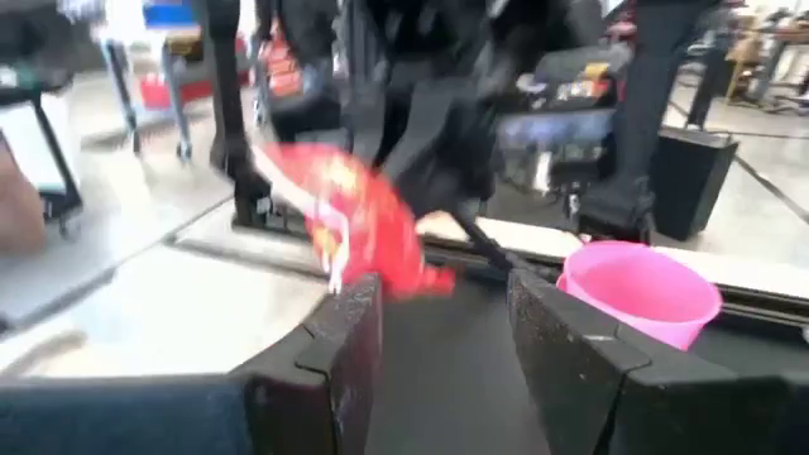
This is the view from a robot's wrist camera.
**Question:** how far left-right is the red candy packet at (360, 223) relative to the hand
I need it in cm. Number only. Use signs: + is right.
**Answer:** -2.4

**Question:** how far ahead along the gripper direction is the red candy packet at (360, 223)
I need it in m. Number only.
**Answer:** 0.032

